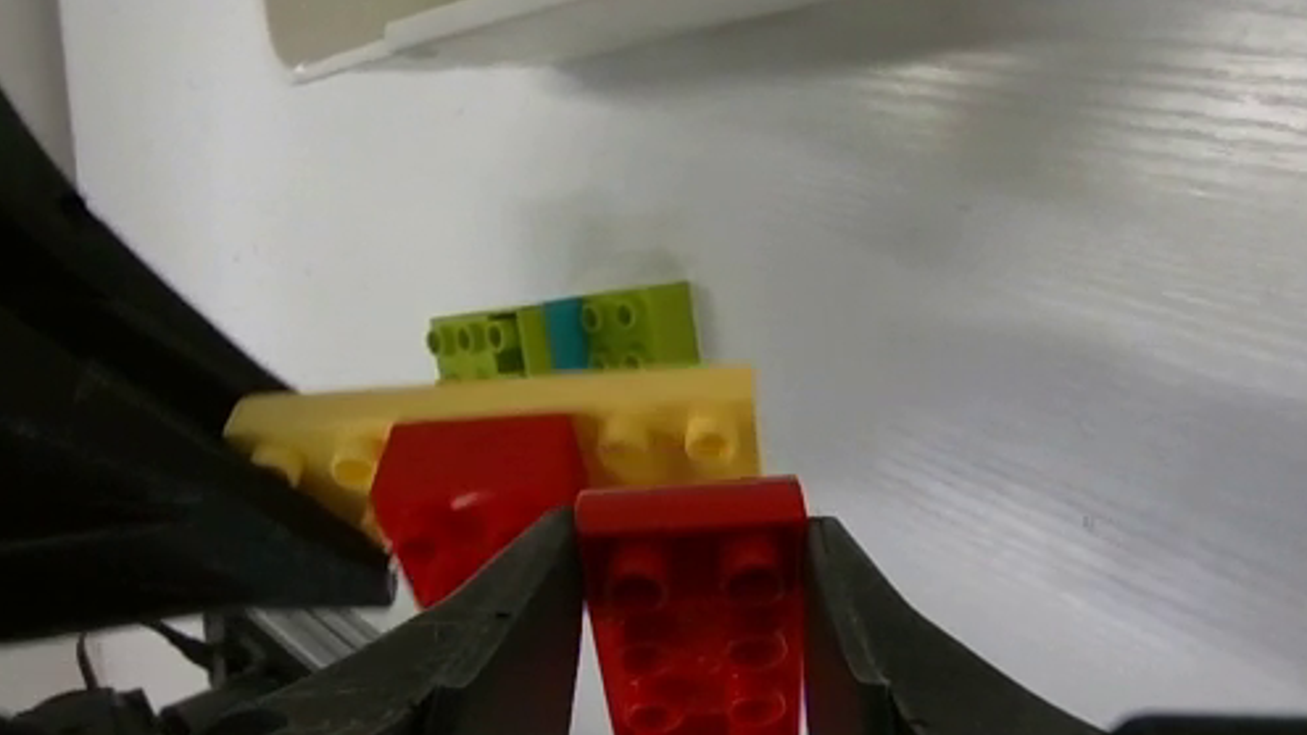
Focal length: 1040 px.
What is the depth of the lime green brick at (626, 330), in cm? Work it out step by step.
True size ≈ 3.5 cm
Edge pixels: (587, 336), (694, 322)
Apparent size = √((694 − 587)² + (336 − 322)²) = 108 px
Depth = focal length × true size ÷ apparent size = 1040 × 3.5 ÷ 108 = 33.7 cm
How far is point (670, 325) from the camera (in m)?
0.329
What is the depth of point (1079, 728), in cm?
7.4
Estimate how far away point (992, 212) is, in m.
0.262
